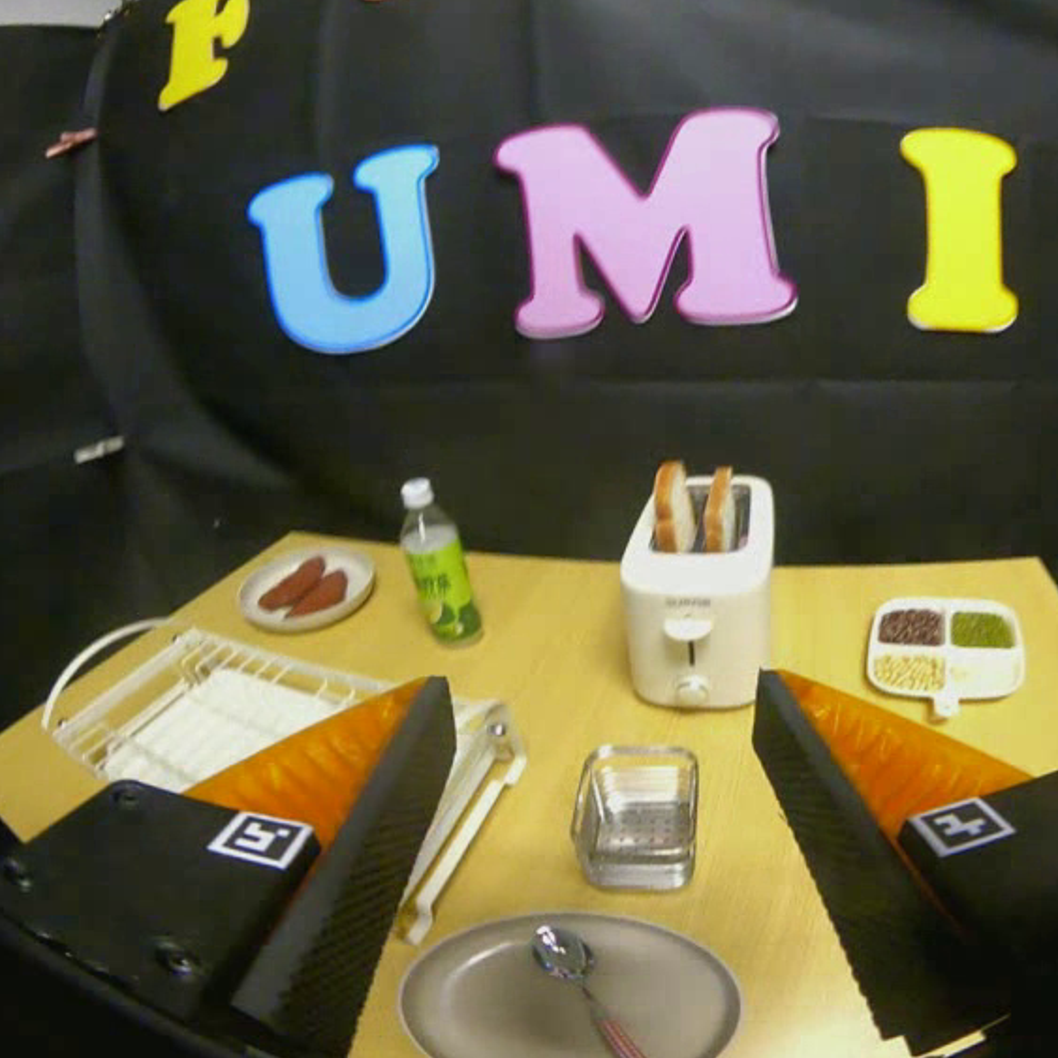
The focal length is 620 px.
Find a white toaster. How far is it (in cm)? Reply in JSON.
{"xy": [694, 591], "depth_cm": 44.0}
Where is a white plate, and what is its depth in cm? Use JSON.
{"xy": [342, 557], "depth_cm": 80.3}
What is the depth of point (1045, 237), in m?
0.60
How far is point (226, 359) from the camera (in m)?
0.85
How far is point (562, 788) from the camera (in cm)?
41.2
